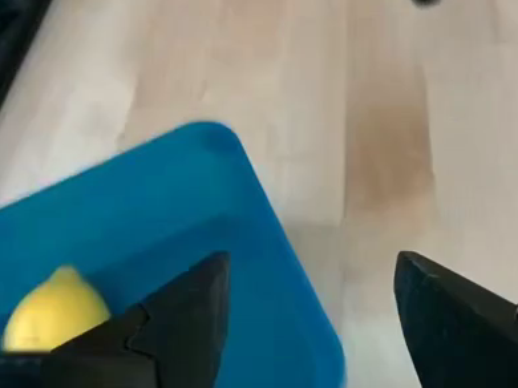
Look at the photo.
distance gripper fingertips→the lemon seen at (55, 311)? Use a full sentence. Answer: Right now, the lemon seen at (55, 311) is 131 mm from the gripper tips.
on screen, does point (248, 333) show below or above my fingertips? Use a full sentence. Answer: In the photo, point (248, 333) is below the fingertips.
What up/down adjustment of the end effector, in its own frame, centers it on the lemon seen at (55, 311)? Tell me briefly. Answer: It's 53 mm down in the gripper's frame.
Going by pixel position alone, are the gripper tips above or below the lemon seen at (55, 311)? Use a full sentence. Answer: The gripper tips appear above the lemon seen at (55, 311) in the image.
